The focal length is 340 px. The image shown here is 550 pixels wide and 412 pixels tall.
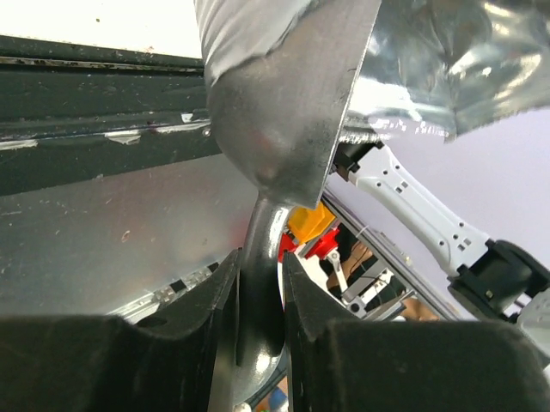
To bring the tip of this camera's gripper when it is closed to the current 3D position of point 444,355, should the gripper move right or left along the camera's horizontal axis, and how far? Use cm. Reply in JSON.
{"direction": "right", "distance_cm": 2.2}

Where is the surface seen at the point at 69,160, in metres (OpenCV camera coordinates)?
(-0.200, -0.048, 0.320)

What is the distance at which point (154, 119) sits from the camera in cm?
36.0

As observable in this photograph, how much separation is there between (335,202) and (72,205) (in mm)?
622

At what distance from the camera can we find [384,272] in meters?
0.842

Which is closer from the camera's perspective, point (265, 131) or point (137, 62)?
point (265, 131)

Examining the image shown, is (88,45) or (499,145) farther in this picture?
(499,145)

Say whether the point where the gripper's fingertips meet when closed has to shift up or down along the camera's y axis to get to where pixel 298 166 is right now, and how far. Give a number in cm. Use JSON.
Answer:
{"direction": "up", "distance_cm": 3.2}

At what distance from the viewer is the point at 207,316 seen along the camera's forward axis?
2.93 inches

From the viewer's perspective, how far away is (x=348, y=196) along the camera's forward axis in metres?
0.851

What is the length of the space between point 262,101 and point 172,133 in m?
0.327

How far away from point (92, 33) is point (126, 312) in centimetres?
58.5

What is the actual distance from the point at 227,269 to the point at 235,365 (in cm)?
2.9

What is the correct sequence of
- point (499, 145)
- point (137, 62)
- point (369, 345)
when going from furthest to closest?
point (499, 145) → point (137, 62) → point (369, 345)

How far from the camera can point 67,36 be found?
0.791 ft

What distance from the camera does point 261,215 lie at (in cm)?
11.4

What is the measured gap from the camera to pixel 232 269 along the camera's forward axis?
0.112 metres

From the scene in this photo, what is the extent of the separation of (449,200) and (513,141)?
0.544ft

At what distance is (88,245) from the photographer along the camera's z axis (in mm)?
447

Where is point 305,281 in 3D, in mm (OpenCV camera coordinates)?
(8, 21, 101)

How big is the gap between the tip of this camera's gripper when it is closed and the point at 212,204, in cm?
47.1

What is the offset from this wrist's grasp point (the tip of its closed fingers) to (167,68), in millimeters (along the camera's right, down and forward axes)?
(-100, -156, 173)

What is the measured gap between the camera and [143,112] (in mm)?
344

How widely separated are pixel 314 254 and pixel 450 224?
1.097 metres

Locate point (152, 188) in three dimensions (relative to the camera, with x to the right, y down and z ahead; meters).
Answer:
(-0.167, -0.029, 0.449)

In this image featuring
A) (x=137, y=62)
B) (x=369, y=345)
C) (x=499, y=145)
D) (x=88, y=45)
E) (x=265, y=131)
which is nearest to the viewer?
(x=369, y=345)

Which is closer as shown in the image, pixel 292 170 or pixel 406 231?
pixel 292 170
